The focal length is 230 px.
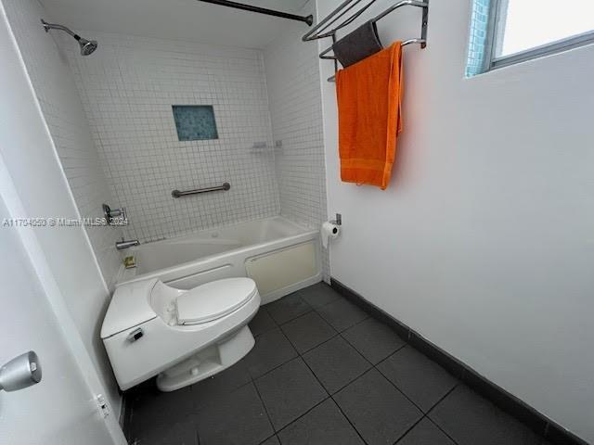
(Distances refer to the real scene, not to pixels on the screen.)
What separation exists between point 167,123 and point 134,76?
0.39m

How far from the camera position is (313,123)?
1.79m

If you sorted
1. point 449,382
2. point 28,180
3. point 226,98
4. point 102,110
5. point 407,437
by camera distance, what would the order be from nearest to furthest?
point 28,180 → point 407,437 → point 449,382 → point 102,110 → point 226,98

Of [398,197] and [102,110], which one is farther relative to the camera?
[102,110]

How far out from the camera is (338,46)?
47.5 inches

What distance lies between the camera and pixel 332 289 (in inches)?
80.4

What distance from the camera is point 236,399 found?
1.20 m

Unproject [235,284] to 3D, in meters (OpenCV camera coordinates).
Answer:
(-0.38, 0.38, 1.46)

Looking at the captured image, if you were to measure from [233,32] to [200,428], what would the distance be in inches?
103

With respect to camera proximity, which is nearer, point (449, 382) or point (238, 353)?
point (449, 382)

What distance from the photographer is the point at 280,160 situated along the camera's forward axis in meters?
2.43

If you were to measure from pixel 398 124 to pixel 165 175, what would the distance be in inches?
76.3

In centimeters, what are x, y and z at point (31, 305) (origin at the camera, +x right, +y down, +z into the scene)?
(-67, 21, 59)

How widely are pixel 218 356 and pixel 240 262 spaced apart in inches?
24.2

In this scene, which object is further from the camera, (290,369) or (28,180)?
(290,369)

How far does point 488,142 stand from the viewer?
0.88 m

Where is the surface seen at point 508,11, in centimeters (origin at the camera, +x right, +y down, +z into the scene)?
(75, -75, 83)

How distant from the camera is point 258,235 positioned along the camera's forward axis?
255 centimetres

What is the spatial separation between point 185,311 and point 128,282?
48 cm

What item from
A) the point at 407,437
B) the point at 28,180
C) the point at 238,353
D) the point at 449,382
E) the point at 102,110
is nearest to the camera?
the point at 28,180

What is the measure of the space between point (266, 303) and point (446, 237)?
4.58 feet

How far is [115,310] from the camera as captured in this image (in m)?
1.13

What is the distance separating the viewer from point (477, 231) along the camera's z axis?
3.23 feet
